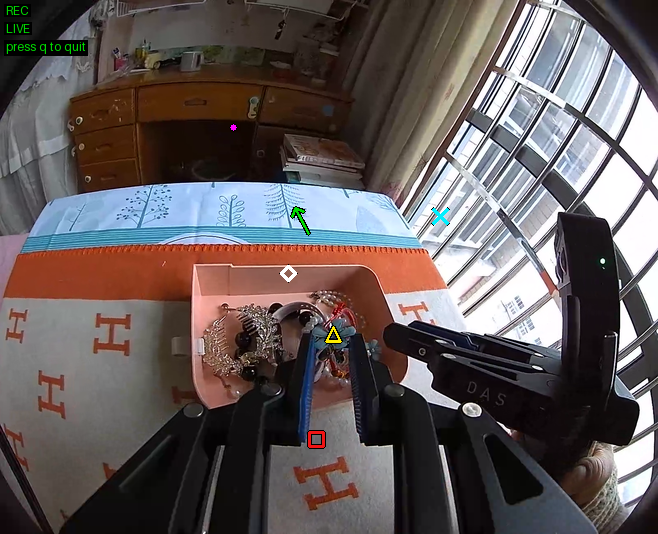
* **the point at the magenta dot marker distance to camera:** 0.905 m
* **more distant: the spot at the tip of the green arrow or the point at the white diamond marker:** the spot at the tip of the green arrow
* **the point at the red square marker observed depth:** 0.184 m
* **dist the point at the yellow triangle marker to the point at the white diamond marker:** 0.124 m
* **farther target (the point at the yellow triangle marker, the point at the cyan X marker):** the point at the cyan X marker
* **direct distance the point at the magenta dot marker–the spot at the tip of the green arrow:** 0.859 m
